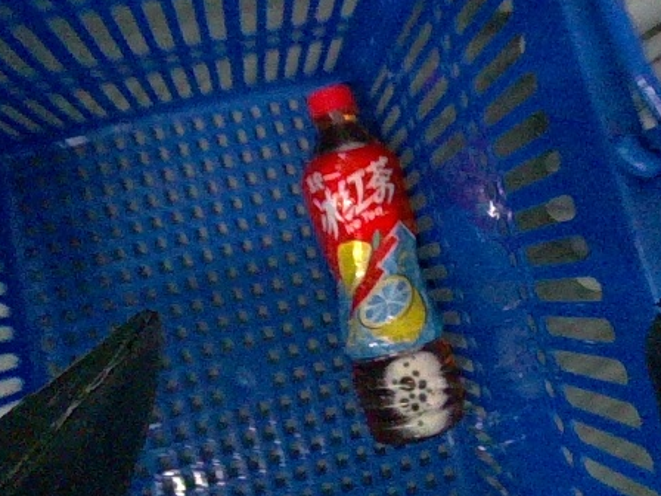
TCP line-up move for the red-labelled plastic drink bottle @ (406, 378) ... Right by 0.024 m, down by 0.188 m
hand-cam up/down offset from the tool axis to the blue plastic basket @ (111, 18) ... Up by 0.005 m
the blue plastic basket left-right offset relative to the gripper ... Left by 0.125 m
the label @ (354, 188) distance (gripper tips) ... 0.250 m
